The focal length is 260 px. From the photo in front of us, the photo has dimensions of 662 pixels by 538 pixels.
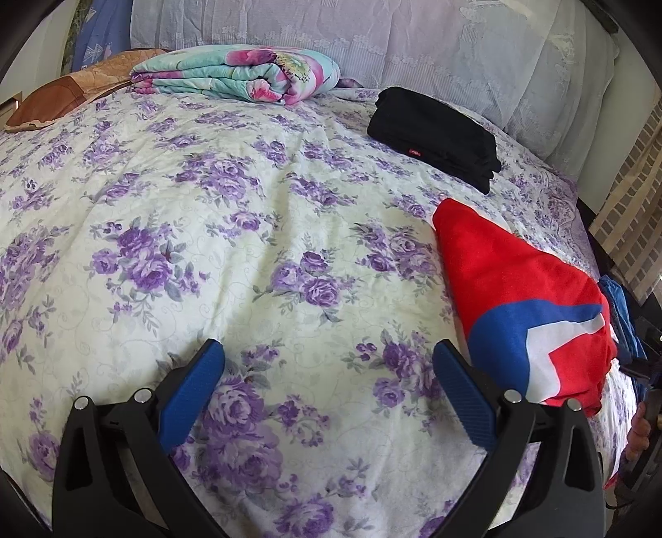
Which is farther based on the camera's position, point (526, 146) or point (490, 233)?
point (526, 146)

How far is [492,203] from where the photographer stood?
393 millimetres

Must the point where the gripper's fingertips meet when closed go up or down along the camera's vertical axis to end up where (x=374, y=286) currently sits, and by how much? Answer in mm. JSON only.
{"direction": "up", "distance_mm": 26}

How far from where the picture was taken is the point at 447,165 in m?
0.400

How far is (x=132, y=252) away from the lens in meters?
0.098

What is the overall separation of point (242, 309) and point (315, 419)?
0.061 metres

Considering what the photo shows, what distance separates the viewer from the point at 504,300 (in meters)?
0.128

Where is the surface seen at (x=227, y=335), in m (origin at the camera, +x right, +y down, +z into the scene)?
(-0.045, 0.028, 0.106)

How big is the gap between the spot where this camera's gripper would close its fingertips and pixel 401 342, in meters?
0.040

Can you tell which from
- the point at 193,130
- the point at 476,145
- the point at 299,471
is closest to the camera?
the point at 299,471

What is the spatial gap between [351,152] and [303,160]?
0.094 m

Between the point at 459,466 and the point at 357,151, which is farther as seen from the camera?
the point at 357,151

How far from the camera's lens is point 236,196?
16.3 cm

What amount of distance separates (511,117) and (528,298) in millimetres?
842

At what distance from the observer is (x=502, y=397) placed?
0.207 feet

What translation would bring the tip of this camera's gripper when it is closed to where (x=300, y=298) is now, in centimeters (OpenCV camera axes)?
(-1.4, -2.1, 0.3)

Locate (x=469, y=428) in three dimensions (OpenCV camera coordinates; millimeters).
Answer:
(51, 56, 68)

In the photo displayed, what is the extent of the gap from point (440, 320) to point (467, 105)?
80.2cm

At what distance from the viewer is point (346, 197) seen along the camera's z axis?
222mm

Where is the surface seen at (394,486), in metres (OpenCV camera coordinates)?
(0.027, 0.087, 0.074)

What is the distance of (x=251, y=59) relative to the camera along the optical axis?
1.072ft

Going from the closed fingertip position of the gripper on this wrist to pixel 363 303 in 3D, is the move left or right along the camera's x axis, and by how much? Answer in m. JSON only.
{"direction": "right", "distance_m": 0.020}

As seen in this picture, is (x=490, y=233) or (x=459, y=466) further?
(x=490, y=233)

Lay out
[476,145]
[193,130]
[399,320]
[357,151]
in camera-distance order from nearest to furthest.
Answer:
[399,320]
[193,130]
[357,151]
[476,145]

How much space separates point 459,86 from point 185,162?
81.3 cm

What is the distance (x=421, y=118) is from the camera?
0.384m

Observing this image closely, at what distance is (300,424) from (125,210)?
0.479 feet
